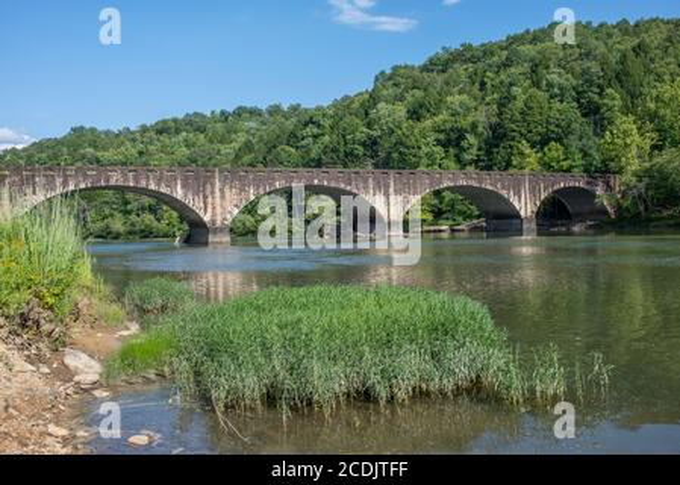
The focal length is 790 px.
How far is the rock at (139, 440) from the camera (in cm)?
1210.9
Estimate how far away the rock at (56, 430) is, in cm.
1210.2
